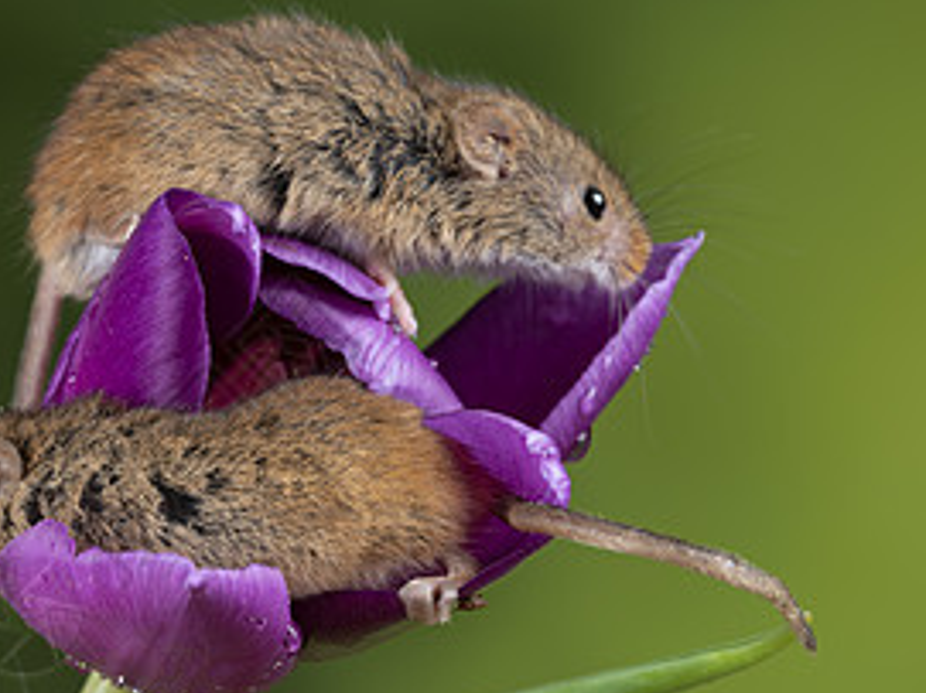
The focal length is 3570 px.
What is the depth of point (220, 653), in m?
0.317
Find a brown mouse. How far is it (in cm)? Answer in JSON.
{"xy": [251, 503], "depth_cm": 32.0}
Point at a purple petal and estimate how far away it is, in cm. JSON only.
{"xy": [152, 619], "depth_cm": 31.4}
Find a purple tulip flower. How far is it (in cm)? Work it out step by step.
Position in the image: (254, 343)
Edge pixels: (1, 582), (698, 240)
Apparent span = sqrt((698 - 1)^2 + (582 - 240)^2) = 776 px
Real span: about 7.5 cm
Depth = focal length * real span / apparent span = 3570 * 7.5 / 776 = 34.5 cm
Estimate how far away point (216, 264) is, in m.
0.350
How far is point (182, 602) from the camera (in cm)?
31.1
